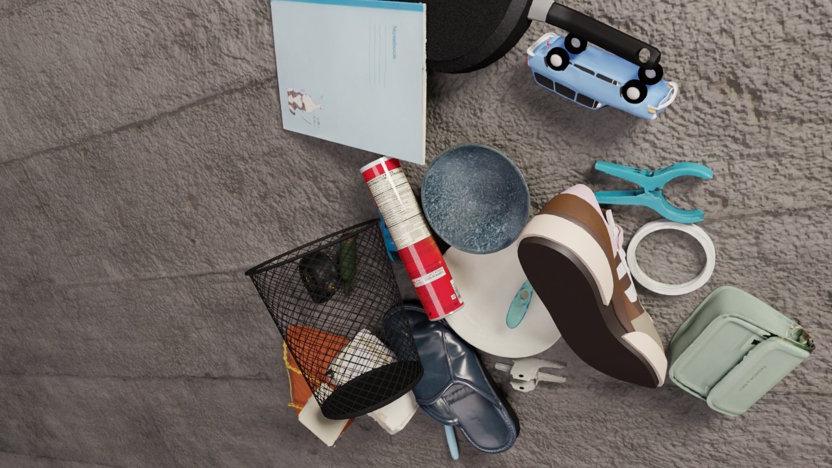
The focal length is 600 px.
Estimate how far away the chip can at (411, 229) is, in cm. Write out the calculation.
Edge pixels: (377, 159), (449, 315)
Real size across the view ≈ 22.2 cm
Size in pixels = √((449 − 377)² + (315 − 159)²) = 172 px
Depth = focal length × real size ÷ size in pixels = 600 × 22.2 ÷ 172 = 77.4 cm
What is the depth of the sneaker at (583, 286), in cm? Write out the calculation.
Edge pixels: (549, 200), (653, 388)
Real size across the view ≈ 24.9 cm
Size in pixels = √((653 − 549)² + (388 − 200)²) = 215 px
Depth = focal length × real size ÷ size in pixels = 600 × 24.9 ÷ 215 = 69.5 cm
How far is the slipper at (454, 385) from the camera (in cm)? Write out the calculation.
Edge pixels: (404, 302), (499, 453)
Real size across the view ≈ 25.4 cm
Size in pixels = √((499 − 404)² + (453 − 302)²) = 178 px
Depth = focal length × real size ÷ size in pixels = 600 × 25.4 ÷ 178 = 85.6 cm
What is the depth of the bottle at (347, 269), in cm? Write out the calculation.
Edge pixels: (347, 238), (347, 295)
Real size across the view ≈ 8.5 cm
Size in pixels = 295 − 238 = 57 px
Depth = focal length × real size ÷ size in pixels = 600 × 8.5 ÷ 57 = 89.5 cm
